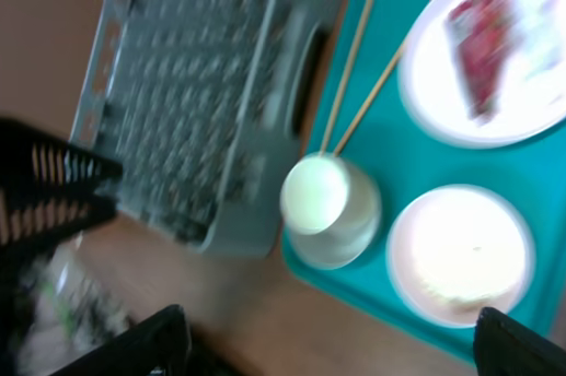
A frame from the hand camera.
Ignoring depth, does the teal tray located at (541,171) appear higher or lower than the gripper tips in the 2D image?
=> Higher.
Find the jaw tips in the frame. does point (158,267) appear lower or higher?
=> Higher.
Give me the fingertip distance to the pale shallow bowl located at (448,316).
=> 25.6 cm.
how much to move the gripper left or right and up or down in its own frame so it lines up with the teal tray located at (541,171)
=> 19.1 cm to the right, 4.2 cm down.
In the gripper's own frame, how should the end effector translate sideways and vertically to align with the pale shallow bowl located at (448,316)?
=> 10.5 cm to the right, 15.9 cm down.
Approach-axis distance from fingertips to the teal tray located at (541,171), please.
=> 23.1 cm.
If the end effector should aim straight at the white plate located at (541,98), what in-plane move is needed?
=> 19.1 cm to the right, 1.8 cm up.
